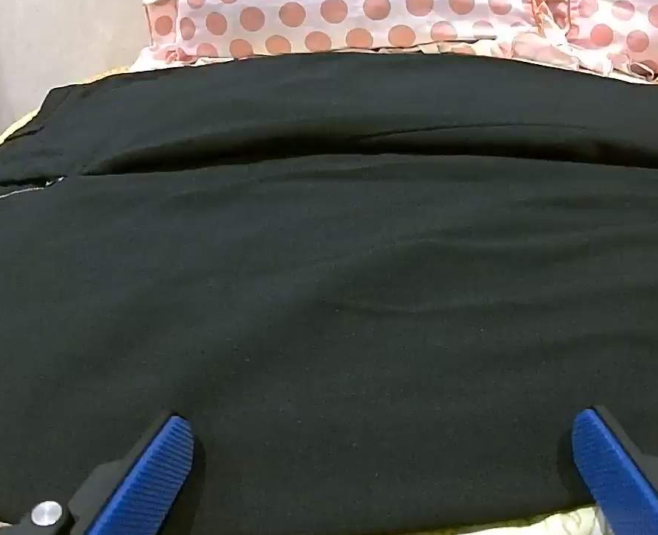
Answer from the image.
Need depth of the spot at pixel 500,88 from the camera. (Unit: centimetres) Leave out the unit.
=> 26
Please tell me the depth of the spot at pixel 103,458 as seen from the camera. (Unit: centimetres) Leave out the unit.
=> 11
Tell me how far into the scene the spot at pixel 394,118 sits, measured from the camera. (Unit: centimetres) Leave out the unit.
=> 24
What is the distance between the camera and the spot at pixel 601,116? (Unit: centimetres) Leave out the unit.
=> 23
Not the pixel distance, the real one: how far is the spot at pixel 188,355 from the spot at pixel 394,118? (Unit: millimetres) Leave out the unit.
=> 165
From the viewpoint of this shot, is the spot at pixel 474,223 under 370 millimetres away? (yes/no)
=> yes
